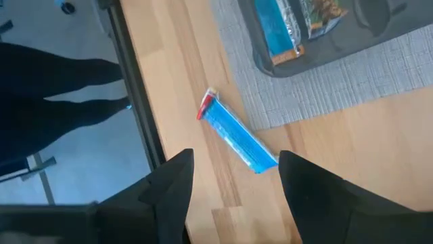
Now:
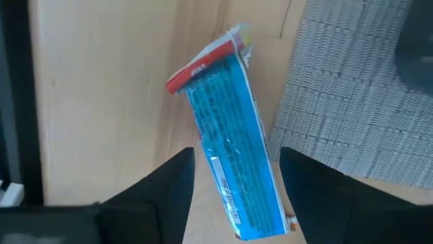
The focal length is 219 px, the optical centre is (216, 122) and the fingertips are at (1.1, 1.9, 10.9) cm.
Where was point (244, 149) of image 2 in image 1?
[233, 129]
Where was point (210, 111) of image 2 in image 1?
[214, 120]
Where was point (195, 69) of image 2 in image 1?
[202, 108]
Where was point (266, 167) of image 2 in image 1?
[247, 134]
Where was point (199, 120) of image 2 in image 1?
[212, 125]
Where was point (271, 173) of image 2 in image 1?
[252, 136]
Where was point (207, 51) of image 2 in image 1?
[204, 101]
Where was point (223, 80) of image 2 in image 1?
[212, 107]
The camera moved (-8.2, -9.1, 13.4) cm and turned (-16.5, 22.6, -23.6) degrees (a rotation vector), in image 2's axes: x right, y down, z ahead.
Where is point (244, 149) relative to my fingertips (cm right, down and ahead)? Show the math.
In image 1: (233, 129)
Lens distortion: small
With the camera's turn undone = (233, 129) rotated by (16.5, -22.6, 23.6) degrees = (154, 52)
Parallax in y = 52 - 149 = -97 px
Pixels from centre = 52 - 122 = -70 px
Depth = (focal length * move down - pixels from centre * move ahead) / parallax = (219 * (-9.1) - (-70) * 13.4) / (-97) = (-1992.9 - (-938)) / (-97) = -1054.9 / (-97) = 10.9 cm
Right of the camera = (x - centre x) * depth / focal length = (244 - 216) * 10.9 / 219 = 1.4 cm
Down from the camera = (y - centre y) * depth / focal length = (149 - 122) * 10.9 / 219 = 1.3 cm
Offset = (right, down, depth) - fingertips = (1.4, 1.3, 10.9) - (1.1, 1.9, 10.9) = (0.3, -0.6, 0.0) cm
Is that point where the fingertips would close? yes
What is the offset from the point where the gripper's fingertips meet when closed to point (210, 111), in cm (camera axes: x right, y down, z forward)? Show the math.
In image 1: (214, 120)
Lens distortion: small
With the camera's turn undone = (214, 120) rotated by (16.5, -22.6, 23.6) degrees = (138, 33)
Parallax in y = 33 - 111 = -78 px
Pixels from centre = 33 - 122 = -89 px
Depth = (focal length * move down - pixels from centre * move ahead) / parallax = (219 * (-9.1) - (-89) * 13.4) / (-78) = (-1992.9 - (-1192.6)) / (-78) = -800.3 / (-78) = 10.3 cm
Right of the camera = (x - centre x) * depth / focal length = (210 - 216) * 10.3 / 219 = -0.3 cm
Down from the camera = (y - centre y) * depth / focal length = (111 - 122) * 10.3 / 219 = -0.5 cm
Offset = (right, down, depth) - fingertips = (-0.3, -0.5, 10.3) - (1.1, 1.9, 10.9) = (-1.4, -2.4, -0.6) cm
Is that point where the fingertips would close? no
